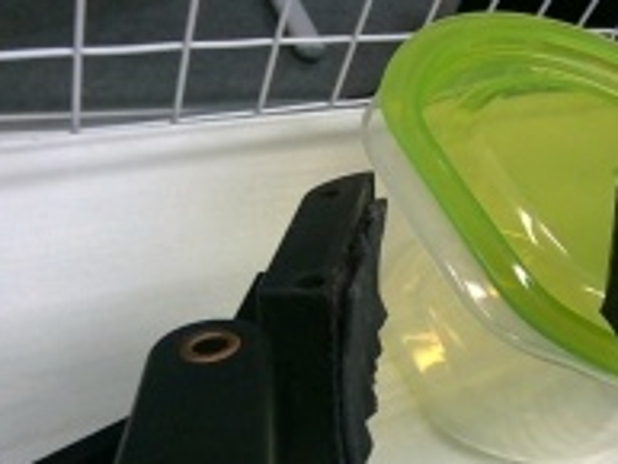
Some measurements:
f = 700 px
What is the distance between the camera and the tub at pixel (523,148), in cm? 15.8 cm.
Which of the spot at pixel (465,65) or the spot at pixel (302,171) is the shorter distance from the camera? The spot at pixel (465,65).
Which would the camera see as farther away: the spot at pixel (142,129) or the spot at pixel (30,334)? The spot at pixel (142,129).
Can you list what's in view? clear container with green lid, black gripper, white wire grid, pale surface
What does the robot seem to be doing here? It seems to be reaching to grip a clear container with a green lid.
From this vantage point, how far off is the spot at pixel (584,302), in cm? 14.0 cm.
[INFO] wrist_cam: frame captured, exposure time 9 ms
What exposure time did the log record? The log recorded an exposure time of 9 ms.
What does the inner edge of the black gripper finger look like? jagged, with ridges
